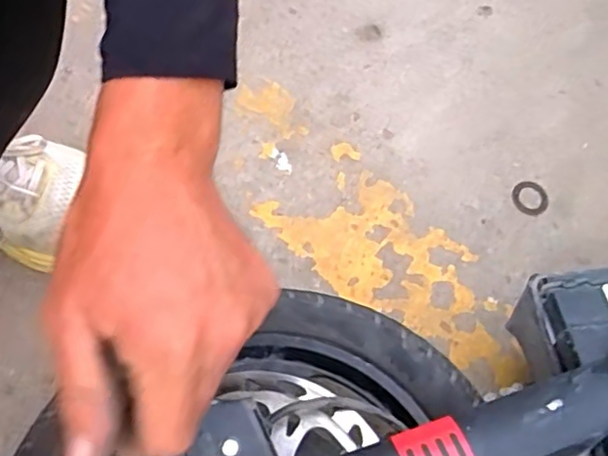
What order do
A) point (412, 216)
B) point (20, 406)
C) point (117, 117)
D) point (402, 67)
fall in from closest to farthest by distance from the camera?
point (117, 117)
point (20, 406)
point (412, 216)
point (402, 67)

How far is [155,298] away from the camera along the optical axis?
22.8cm

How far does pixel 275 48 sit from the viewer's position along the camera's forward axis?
65.5cm

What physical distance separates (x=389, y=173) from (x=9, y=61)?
378 mm

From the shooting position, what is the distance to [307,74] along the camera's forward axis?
25.46 inches

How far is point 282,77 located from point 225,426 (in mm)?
407

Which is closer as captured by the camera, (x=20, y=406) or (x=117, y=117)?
(x=117, y=117)

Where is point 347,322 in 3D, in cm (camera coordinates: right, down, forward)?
(3.2, 6.9, 44.7)

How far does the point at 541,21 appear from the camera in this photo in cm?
70.6

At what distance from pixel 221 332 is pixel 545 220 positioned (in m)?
0.458

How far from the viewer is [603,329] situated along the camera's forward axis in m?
0.413

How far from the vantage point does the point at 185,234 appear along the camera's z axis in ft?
0.810

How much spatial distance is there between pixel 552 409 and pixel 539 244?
0.265 meters

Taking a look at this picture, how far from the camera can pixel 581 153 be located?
64.0 centimetres

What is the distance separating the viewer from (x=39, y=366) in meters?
0.510

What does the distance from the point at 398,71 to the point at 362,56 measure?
4.3cm

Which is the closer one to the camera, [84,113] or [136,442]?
[136,442]

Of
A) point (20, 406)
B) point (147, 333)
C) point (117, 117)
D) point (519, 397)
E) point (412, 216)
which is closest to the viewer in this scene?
point (147, 333)

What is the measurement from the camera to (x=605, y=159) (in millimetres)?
638

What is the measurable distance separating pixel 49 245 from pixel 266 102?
0.837 feet

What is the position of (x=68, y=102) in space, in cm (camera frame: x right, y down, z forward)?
(-23.4, -12.5, 60.6)

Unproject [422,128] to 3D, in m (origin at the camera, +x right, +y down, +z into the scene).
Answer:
(0.123, -0.103, 0.630)

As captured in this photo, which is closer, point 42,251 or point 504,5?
point 42,251
